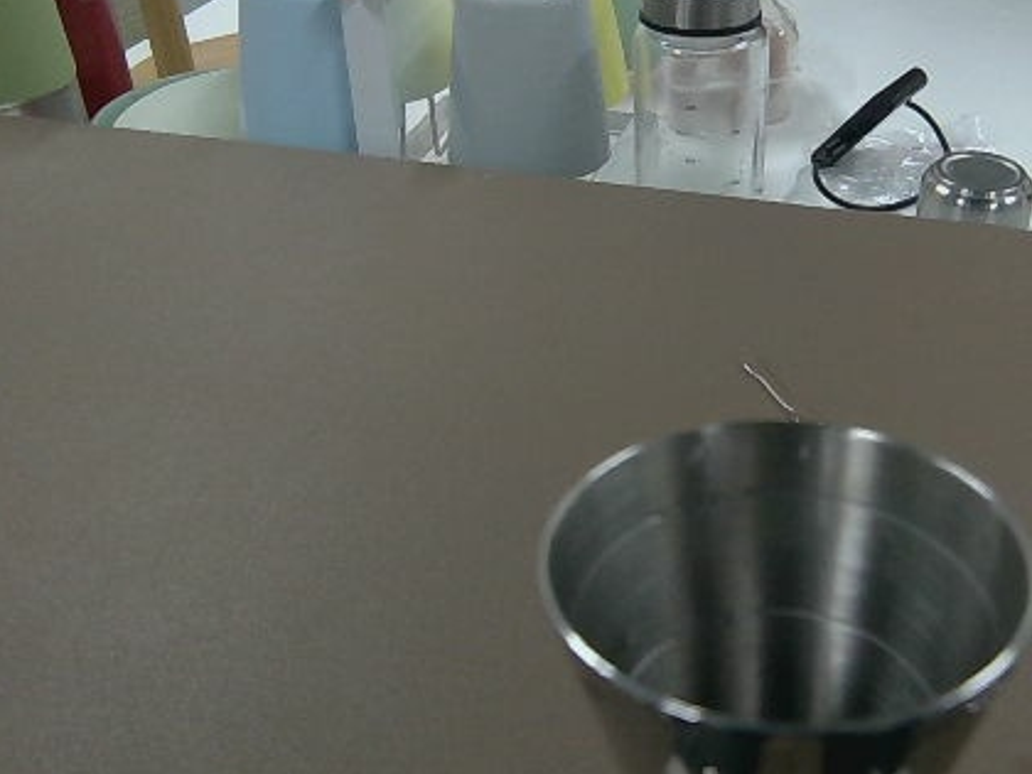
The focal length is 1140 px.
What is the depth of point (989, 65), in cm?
84.5
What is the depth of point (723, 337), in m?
0.366
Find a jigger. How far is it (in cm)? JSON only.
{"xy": [792, 605], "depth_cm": 20.1}
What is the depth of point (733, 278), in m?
0.396
